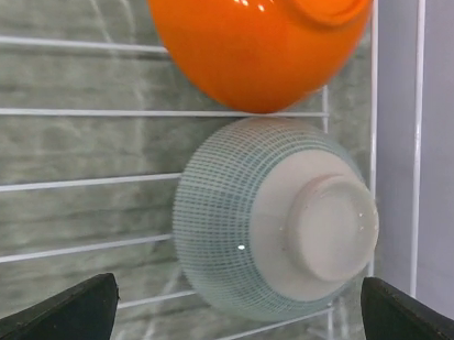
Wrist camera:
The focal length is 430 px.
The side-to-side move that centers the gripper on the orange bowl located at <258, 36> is 8mm to the right.
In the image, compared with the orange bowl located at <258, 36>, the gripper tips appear lower.
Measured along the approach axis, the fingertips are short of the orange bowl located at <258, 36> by 96mm.
